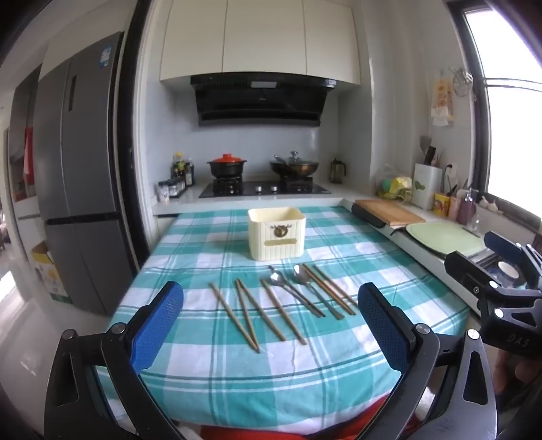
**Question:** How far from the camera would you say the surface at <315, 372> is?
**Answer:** 274 mm

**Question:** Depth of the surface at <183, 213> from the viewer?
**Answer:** 1018 mm

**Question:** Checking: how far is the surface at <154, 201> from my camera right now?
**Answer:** 1014 mm

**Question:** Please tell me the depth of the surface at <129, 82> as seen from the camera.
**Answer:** 667 mm

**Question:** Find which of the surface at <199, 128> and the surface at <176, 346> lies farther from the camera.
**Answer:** The surface at <199, 128>

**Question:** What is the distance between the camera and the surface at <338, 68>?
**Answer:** 1013 mm

